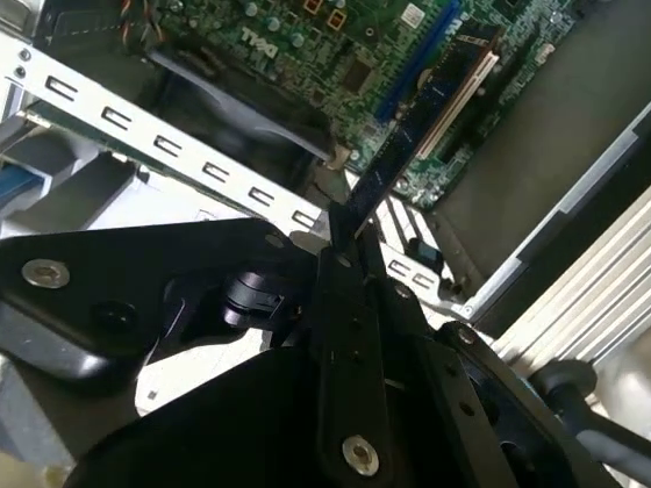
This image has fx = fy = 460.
What is the distance between the motherboard at pixel (306, 40) and the spot at (62, 396), measured point to point? Answer in a sentence.
The estimated distance from the spot at (62, 396) to the motherboard at pixel (306, 40) is 303 millimeters.
What is the distance between the spot at (400, 38) and the spot at (228, 241), measured point to point? Answer in a sentence.
The estimated distance from the spot at (228, 241) to the spot at (400, 38) is 270 millimeters.
What is the distance between the spot at (69, 361) and the spot at (254, 238), measured point to point? Answer in a sentence.
The estimated distance from the spot at (254, 238) to the spot at (69, 361) is 52 millimeters.
What is the distance between the spot at (336, 277) and the spot at (646, 246), measured point to point? Answer in a sentence.
The estimated distance from the spot at (646, 246) to the spot at (336, 277) is 436 millimeters.
Need to know the nearer one: the motherboard at pixel (306, 40) or the spot at (646, 246). Answer in a sentence.
The motherboard at pixel (306, 40) and the spot at (646, 246) differ in depth, and the closer of them is the motherboard at pixel (306, 40).
depth of the spot at (62, 396)
Answer in a sentence.
The estimated depth of the spot at (62, 396) from the camera is 66 millimeters.
Need the camera-distance difference: the spot at (336, 277) minus the spot at (69, 361). Answer in a sentence.
How much farther the spot at (336, 277) is than the spot at (69, 361) from the camera: 45 millimeters.
Does the spot at (254, 238) fall at a range of less than 240 millimeters from the camera? True or false?
true
